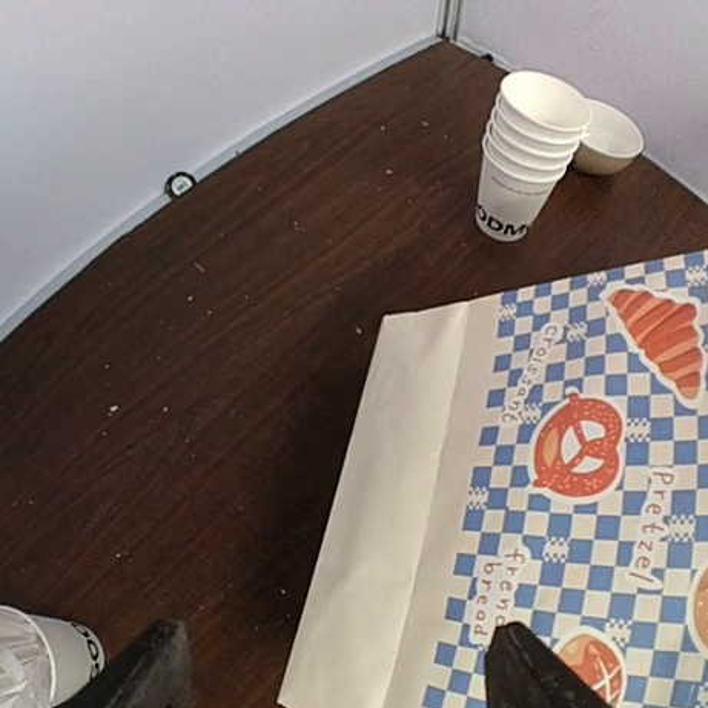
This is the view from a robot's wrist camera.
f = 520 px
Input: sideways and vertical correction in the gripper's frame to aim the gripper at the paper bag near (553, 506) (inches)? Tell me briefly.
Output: You'd move 4.2 inches right and 2.5 inches down.
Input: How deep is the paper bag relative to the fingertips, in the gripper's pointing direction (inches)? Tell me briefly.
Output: Something like 5.0 inches.
